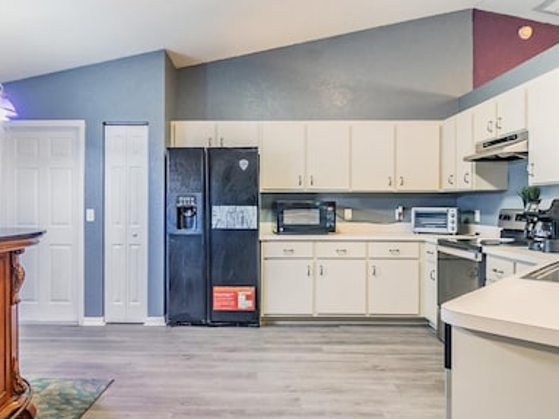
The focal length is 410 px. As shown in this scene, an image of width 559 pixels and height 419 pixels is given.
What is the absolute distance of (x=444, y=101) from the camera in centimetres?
486

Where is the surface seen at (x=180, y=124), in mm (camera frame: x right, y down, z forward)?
(-1105, -931, 4498)

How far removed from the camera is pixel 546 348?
111 centimetres

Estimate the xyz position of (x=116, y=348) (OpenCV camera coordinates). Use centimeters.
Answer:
(-143, 121, 349)

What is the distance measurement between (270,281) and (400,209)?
5.68ft

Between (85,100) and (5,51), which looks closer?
(5,51)

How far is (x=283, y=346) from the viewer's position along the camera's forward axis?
3609 mm

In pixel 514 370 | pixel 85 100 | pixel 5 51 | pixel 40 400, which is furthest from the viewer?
pixel 85 100

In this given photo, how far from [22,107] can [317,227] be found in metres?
3.36

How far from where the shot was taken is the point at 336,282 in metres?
4.24

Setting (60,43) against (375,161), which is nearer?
(60,43)

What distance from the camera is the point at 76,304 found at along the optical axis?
13.8 ft

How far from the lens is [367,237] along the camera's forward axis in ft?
13.9

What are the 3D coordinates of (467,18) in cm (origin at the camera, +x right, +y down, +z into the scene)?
(213, -218, 483)

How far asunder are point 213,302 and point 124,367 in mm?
1208

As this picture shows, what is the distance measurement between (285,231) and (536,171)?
2.35 meters

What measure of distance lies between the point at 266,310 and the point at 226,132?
6.45 ft

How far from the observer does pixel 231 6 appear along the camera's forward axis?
360 centimetres

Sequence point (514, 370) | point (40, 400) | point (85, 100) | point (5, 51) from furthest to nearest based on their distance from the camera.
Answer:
1. point (85, 100)
2. point (5, 51)
3. point (40, 400)
4. point (514, 370)

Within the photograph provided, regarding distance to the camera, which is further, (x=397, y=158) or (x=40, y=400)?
(x=397, y=158)

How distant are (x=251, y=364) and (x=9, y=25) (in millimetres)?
3269

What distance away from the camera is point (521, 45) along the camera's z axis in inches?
186

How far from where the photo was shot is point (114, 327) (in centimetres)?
408
